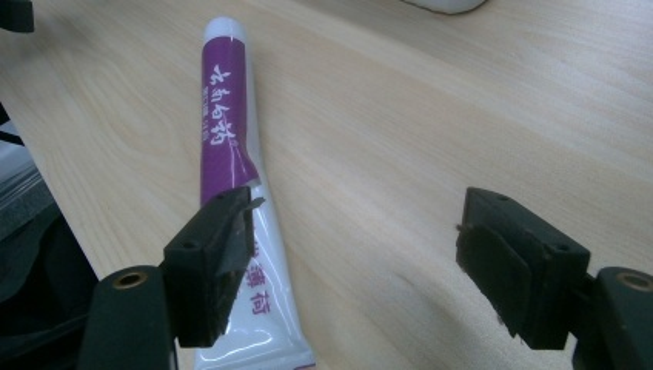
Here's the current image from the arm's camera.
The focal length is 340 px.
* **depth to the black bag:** 10.3 inches
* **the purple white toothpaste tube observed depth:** 4.6 inches
